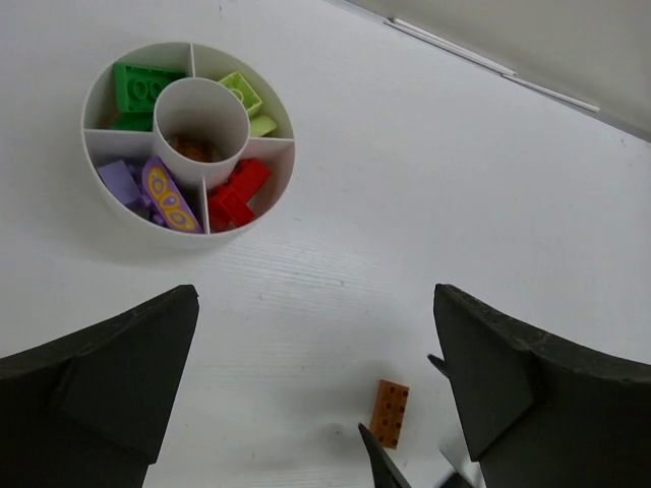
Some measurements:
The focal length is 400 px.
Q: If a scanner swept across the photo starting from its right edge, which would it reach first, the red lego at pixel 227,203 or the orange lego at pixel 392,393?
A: the orange lego
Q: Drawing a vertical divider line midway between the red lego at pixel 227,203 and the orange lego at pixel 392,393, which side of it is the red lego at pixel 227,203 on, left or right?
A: left
